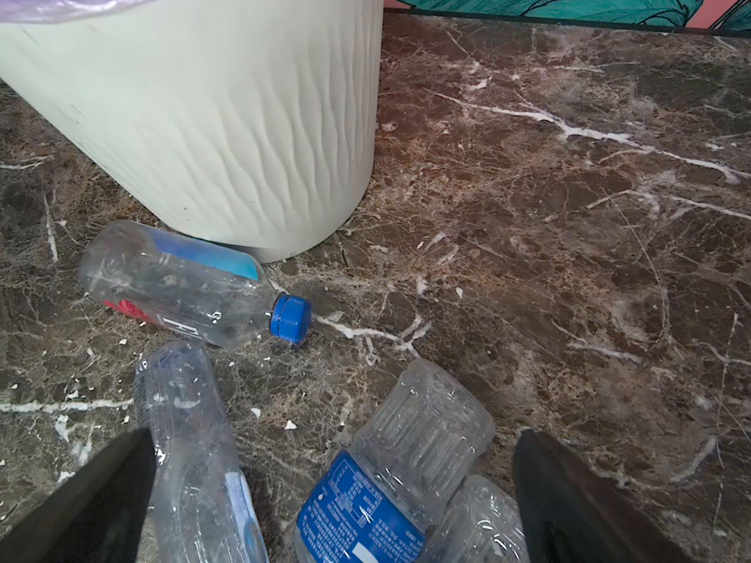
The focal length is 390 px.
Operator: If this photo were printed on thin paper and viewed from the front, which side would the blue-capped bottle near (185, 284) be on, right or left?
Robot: left
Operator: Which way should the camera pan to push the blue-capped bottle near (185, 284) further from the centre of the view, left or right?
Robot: right
